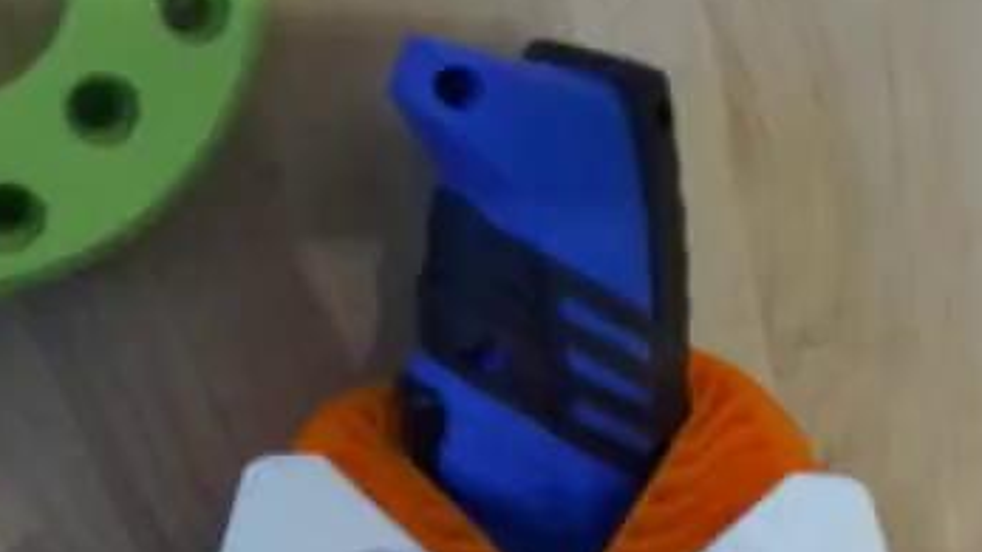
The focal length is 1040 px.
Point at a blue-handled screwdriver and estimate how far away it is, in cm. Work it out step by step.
Location: (541, 284)
Opposite edges: (412, 362), (686, 353)
Apparent size = sqrt((686 - 412)^2 + (362 - 353)^2) = 274 px
True size: about 4.4 cm
Depth = focal length * true size / apparent size = 1040 * 4.4 / 274 = 16.7 cm
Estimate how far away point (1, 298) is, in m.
0.159
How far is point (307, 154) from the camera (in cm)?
17.7
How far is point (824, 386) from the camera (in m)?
0.254
